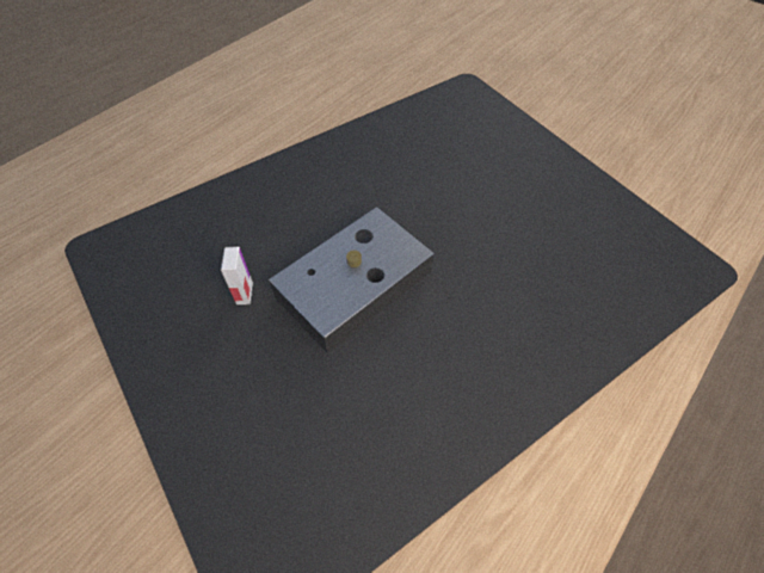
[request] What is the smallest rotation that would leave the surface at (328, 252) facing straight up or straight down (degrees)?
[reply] 0 degrees.
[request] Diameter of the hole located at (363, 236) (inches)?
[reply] 0.7 inches.
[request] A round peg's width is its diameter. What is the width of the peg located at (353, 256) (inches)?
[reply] 0.5 inches.
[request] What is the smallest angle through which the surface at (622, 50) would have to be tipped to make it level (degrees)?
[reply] 0 degrees.
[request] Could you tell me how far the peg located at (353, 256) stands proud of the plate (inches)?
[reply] 0.3 inches.
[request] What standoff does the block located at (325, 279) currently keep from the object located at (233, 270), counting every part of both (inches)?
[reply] 0.8 inches.
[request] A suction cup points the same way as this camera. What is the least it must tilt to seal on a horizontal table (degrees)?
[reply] 34 degrees.
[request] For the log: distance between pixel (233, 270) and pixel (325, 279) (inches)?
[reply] 3.0 inches.
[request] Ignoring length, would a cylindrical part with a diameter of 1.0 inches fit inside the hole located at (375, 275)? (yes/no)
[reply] No.
